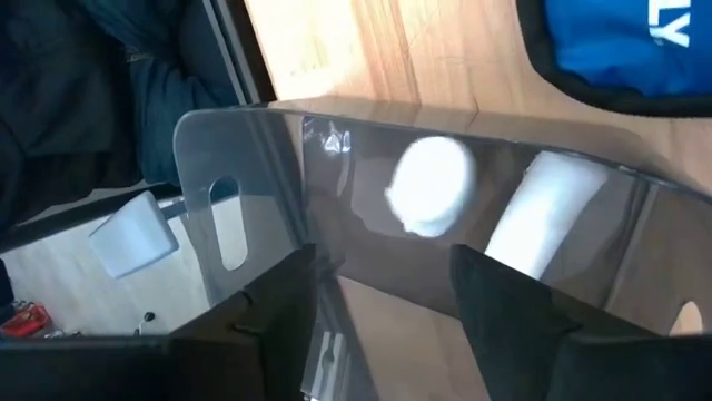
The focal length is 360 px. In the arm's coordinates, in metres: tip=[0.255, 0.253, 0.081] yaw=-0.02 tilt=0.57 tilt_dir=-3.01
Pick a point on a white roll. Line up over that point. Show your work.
White roll: pixel (534, 223)
Going straight down, the gripper lands at: (475, 169)
Error right in the image ≈ 0.031 m
Error up in the image ≈ -0.015 m
Image right, in the arm's axes = (cos(yaw), sin(yaw)) = (cos(-0.02), sin(-0.02)) = (1.000, -0.020)
Image up, in the arm's axes = (-sin(yaw), cos(yaw)) = (0.020, 1.000)
Move = error right * image right + error up * image up = 0.031 * (1.000, -0.020) + (-0.015) * (0.020, 1.000) = (0.031, -0.016) m
Target = tip + move = (0.255, 0.253) + (0.031, -0.016) = (0.286, 0.237) m
Distance to move = sqrt(0.031^2 + (-0.016)^2) = 0.035 m
Lined up before moving (within 0.02 m)? 0.035 >= 0.02, so no
